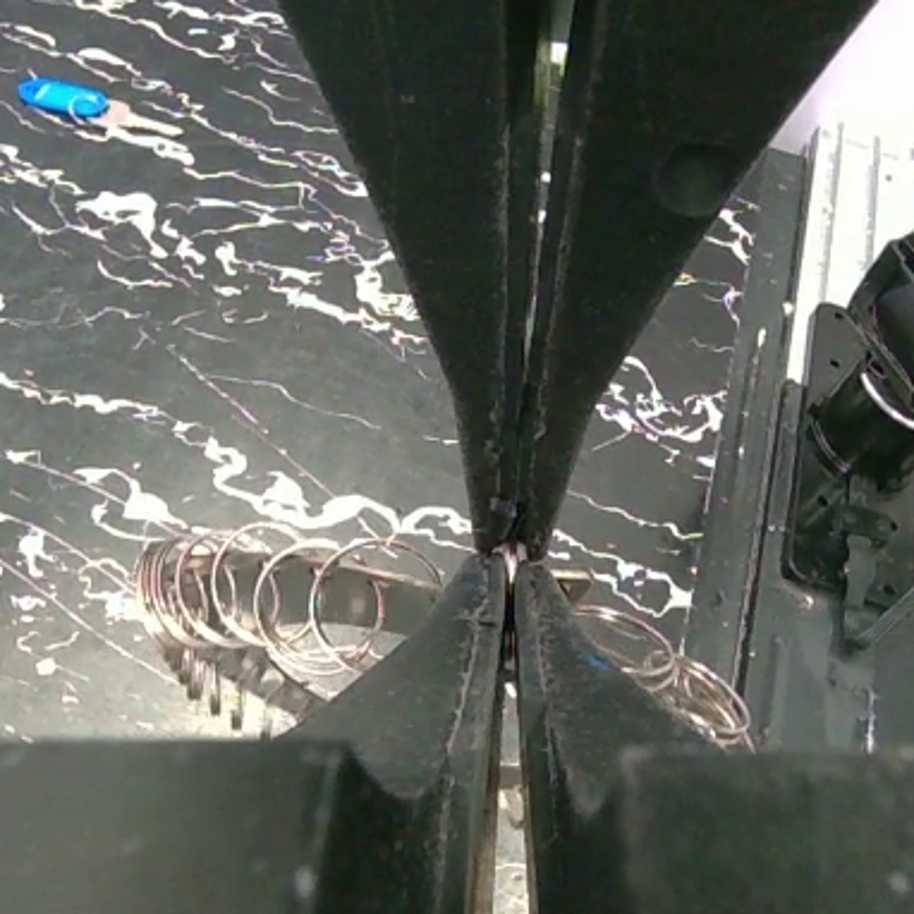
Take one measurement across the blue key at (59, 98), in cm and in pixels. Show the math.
Physical size ≈ 5.2 cm
Endpoints: (19, 88), (107, 110)
Size in pixels = √((107 − 19)² + (110 − 88)²) = 91 px
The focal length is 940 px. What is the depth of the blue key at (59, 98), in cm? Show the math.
Distance = focal length × physical size ÷ size in pixels = 940 × 5.2 ÷ 91 = 53.7 cm
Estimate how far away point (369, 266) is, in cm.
52.5
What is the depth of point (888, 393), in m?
0.465
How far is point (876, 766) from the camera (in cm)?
3.3
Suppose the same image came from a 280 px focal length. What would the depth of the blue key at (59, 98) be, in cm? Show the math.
Distance = focal length × physical size ÷ size in pixels = 280 × 5.2 ÷ 91 = 16.0 cm
